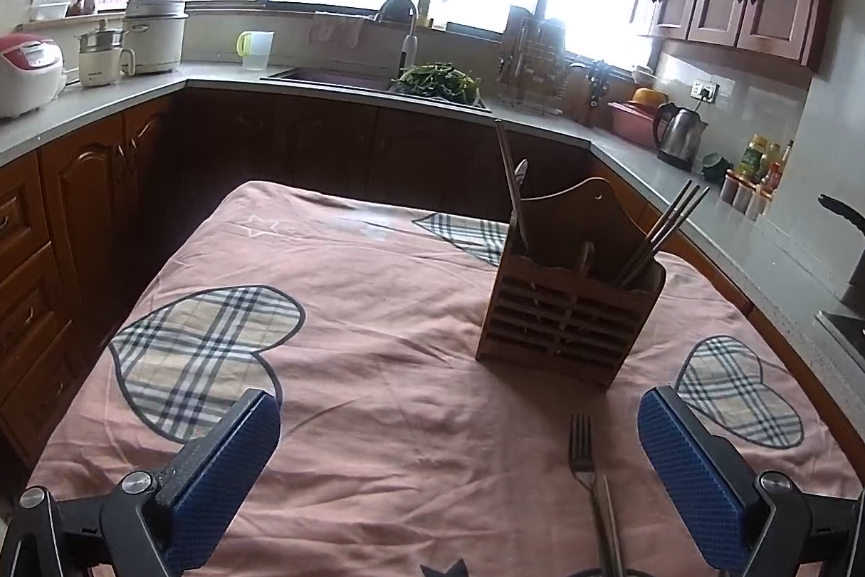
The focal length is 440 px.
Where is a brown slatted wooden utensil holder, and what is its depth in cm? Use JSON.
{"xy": [556, 319], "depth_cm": 38.5}
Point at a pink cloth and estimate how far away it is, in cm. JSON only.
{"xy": [418, 454], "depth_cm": 30.5}
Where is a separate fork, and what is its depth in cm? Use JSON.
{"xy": [580, 422], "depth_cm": 36.3}
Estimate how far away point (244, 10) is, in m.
1.577
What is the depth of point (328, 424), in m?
0.306
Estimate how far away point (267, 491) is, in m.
0.242
